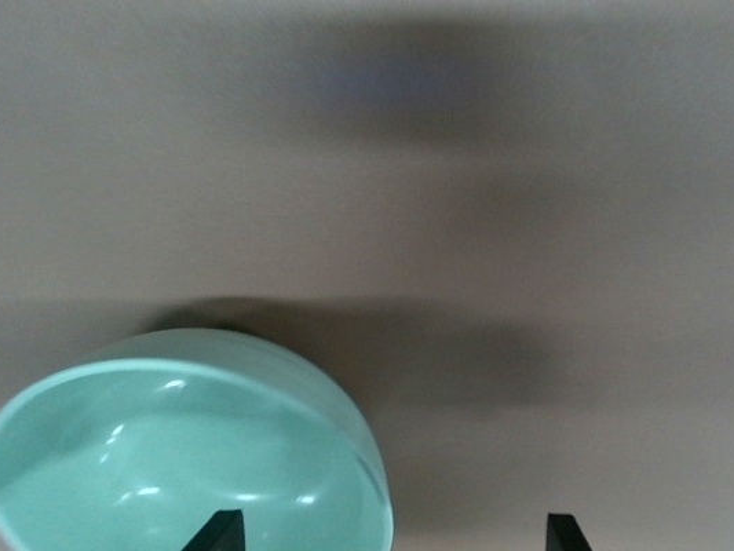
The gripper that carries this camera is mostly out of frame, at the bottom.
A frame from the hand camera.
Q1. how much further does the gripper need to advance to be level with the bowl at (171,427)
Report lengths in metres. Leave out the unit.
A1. 0.06

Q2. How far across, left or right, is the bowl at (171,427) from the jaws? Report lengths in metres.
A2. 0.10 left

